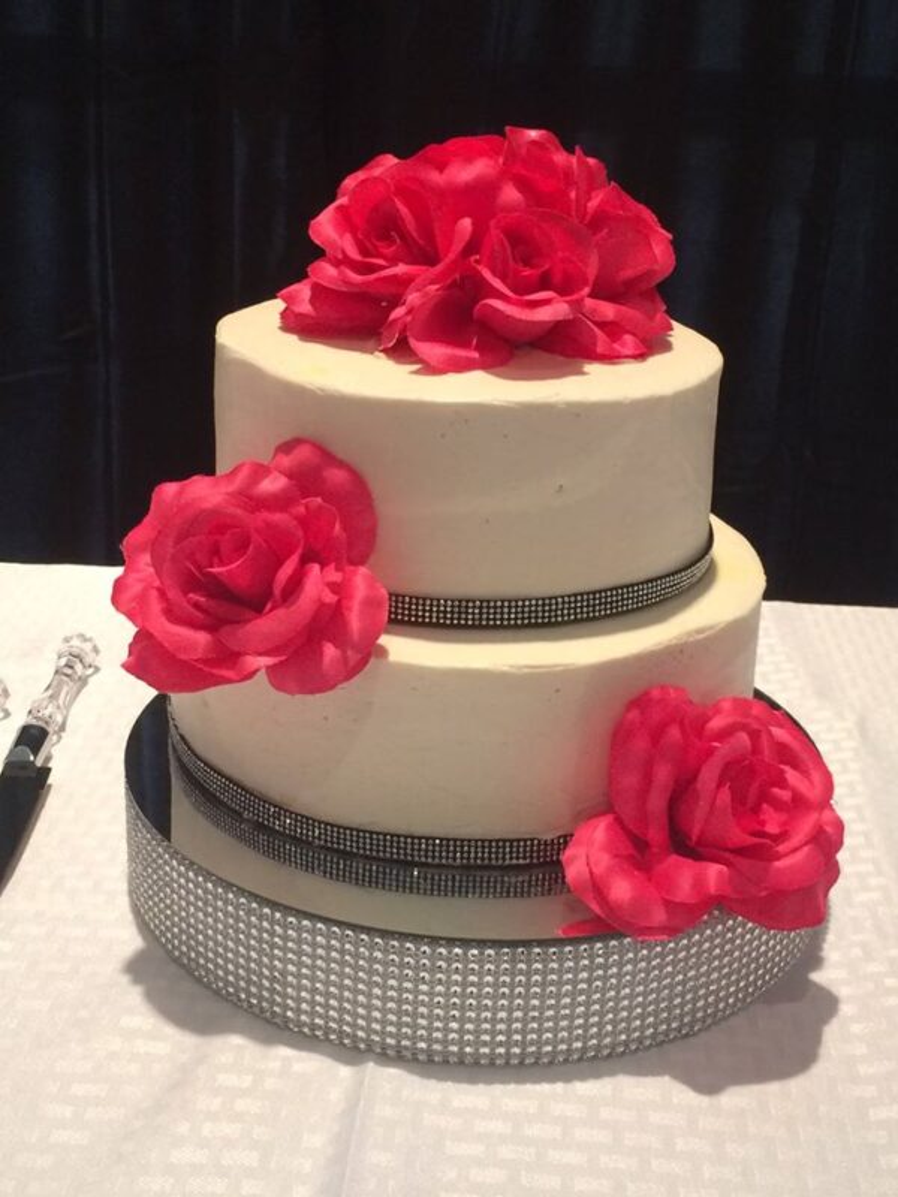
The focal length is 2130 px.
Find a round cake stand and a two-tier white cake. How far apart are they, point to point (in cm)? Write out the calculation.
Round cake stand: pixel (431, 971), depth ≈ 89.7 cm
Two-tier white cake: pixel (466, 645), depth ≈ 90.8 cm
Difference across the image ≈ 13.8 cm
Depth difference = 90.8 − 89.7 = 1.1 cm
Straight-line distance = √(difference across the image² + depth difference²) = √(13.8² + 1.1²) = 13.8 cm
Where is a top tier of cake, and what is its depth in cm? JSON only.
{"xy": [490, 454], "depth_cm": 88.8}
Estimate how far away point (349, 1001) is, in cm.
90.9
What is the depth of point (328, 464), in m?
0.897
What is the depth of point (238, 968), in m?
0.932
